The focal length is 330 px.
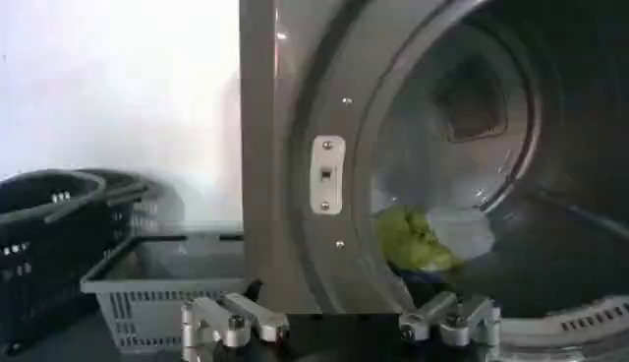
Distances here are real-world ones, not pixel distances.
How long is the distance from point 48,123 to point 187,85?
124 mm

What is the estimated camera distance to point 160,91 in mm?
264

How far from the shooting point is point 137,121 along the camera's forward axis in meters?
0.271

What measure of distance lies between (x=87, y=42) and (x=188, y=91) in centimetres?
8.3

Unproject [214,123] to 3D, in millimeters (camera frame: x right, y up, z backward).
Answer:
(-84, 52, -271)

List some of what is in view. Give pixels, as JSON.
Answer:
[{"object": "dryer", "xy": [295, 148]}]

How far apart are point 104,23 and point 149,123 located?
8.0 cm

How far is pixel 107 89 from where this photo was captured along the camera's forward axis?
0.863 ft

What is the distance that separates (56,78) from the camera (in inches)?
10.24

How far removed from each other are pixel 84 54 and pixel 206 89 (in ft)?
0.324

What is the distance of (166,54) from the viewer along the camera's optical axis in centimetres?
25.6

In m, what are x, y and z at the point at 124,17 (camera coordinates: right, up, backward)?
(-0.147, 0.129, -0.248)

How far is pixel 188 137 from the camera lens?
0.901 feet

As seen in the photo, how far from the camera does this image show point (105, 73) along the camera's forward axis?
0.260m

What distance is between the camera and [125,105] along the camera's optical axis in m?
0.267
